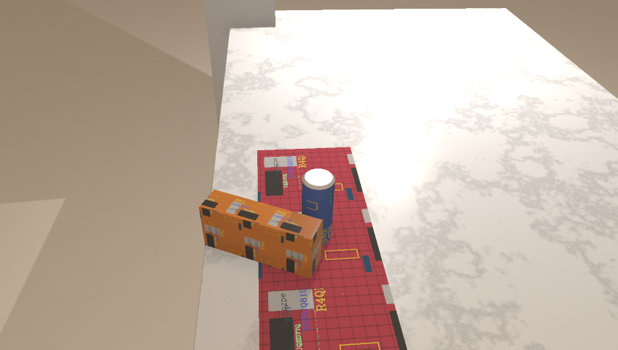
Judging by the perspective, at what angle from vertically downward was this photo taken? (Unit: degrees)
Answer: 52
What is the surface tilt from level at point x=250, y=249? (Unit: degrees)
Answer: 90
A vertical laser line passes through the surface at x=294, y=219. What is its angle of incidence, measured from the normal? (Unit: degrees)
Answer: 0
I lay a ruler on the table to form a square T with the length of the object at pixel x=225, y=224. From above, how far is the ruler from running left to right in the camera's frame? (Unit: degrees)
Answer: 70
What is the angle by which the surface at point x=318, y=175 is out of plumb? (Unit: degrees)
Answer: 90
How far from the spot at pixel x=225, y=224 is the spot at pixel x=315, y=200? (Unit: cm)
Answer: 15
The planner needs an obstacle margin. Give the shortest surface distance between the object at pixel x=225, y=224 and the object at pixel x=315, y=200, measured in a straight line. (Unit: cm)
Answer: 2
